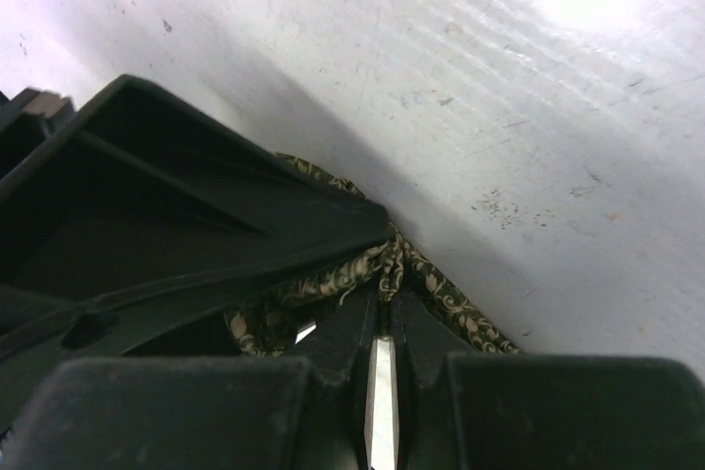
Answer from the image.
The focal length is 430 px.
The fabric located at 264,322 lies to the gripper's left.
